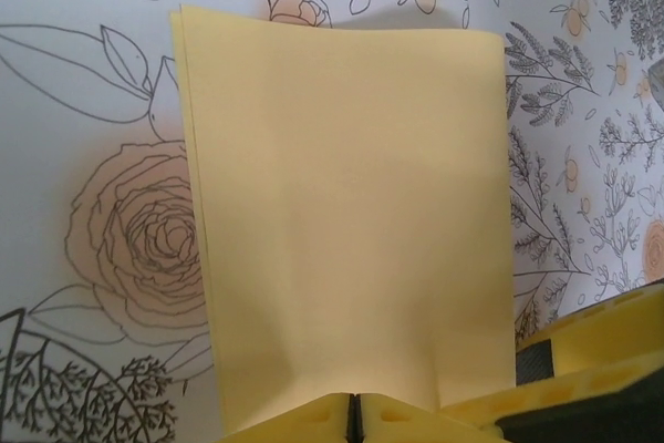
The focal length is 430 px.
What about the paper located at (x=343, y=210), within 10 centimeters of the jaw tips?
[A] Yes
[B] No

A

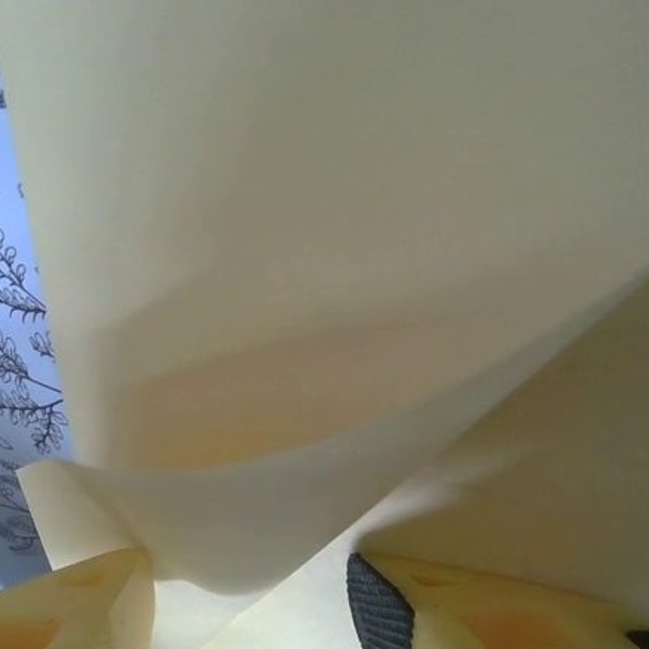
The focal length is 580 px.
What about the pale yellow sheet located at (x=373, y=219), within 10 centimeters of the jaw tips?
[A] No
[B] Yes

B

